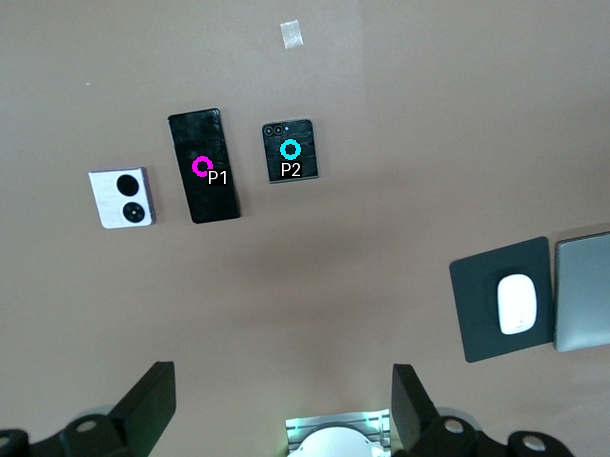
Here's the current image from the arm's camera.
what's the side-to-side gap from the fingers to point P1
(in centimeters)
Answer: 14.1 to the left
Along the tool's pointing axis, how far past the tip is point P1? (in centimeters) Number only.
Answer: 37.3
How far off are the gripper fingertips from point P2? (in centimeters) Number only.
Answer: 40.2
